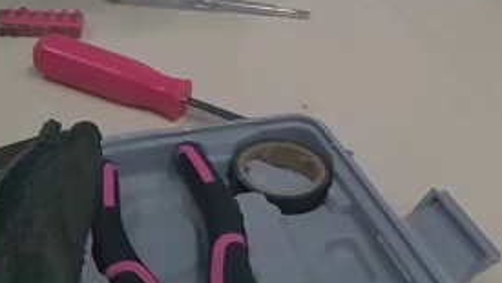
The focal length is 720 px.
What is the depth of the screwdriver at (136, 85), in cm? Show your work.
True size ≈ 2.2 cm
Endpoints: (130, 105), (145, 64)
Size in the image = √((145 − 130)² + (105 − 64)²) = 44 px
Depth = focal length × true size ÷ size in the image = 720 × 2.2 ÷ 44 = 36.0 cm
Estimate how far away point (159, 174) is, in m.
0.300
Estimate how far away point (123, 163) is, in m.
0.294
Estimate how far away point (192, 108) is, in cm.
36.0
